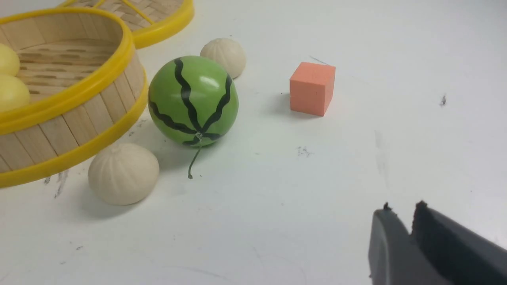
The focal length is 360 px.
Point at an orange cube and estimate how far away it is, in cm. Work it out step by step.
Position in the image: (312, 79)
Edge pixels: (307, 113), (314, 63)
Span in pixels = √((314 − 307)² + (113 − 63)²) = 50 px
Actual span ≈ 4.7 cm
Depth = focal length × actual span / span in pixels = 360 × 4.7 / 50 = 33.8 cm
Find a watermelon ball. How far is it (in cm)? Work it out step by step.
Position in the image: (192, 96)
Edge pixels: (168, 62), (217, 139)
Span in pixels = √((217 − 168)² + (139 − 62)²) = 91 px
Actual span ≈ 7.2 cm
Depth = focal length × actual span / span in pixels = 360 × 7.2 / 91 = 28.5 cm
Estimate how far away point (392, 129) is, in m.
0.314
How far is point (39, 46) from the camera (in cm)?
43.0
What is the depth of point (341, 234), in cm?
24.2
